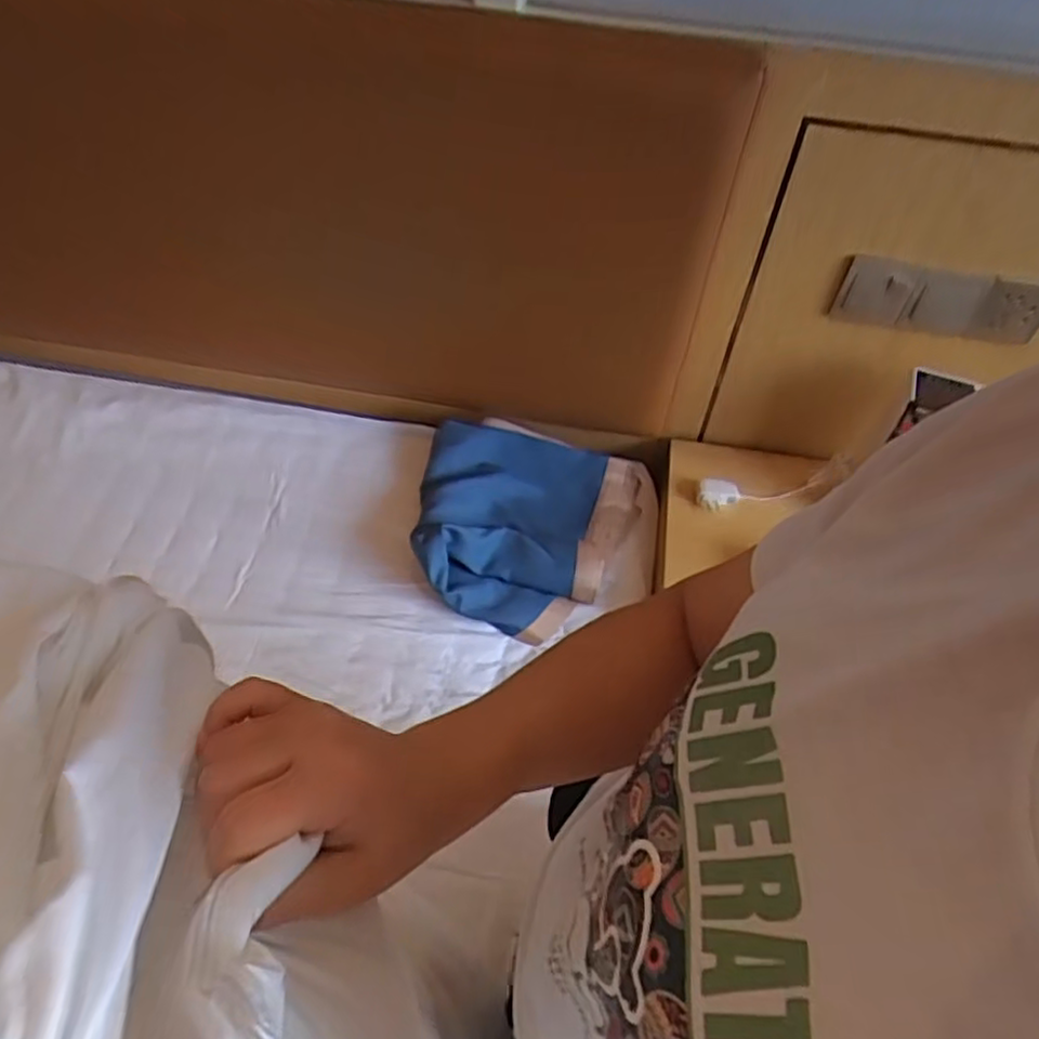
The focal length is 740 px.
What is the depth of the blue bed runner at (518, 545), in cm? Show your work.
Endpoints: (410, 534), (649, 534)
Physical size ≈ 35.5 cm
Apparent size = 649 − 410 = 239 px
Depth = focal length × physical size ÷ apparent size = 740 × 35.5 ÷ 239 = 109.9 cm
